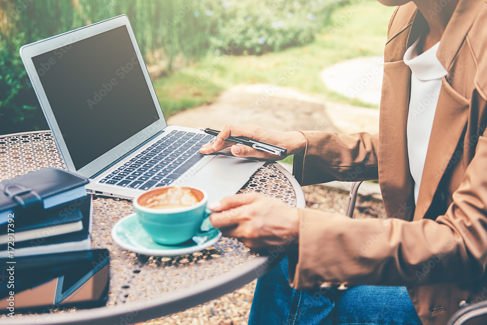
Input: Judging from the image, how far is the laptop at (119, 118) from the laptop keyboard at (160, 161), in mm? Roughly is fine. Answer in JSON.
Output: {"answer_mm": 97}
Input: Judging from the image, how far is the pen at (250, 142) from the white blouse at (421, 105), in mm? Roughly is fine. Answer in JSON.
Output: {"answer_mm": 264}
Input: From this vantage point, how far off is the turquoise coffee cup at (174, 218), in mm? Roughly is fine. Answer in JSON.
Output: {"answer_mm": 703}
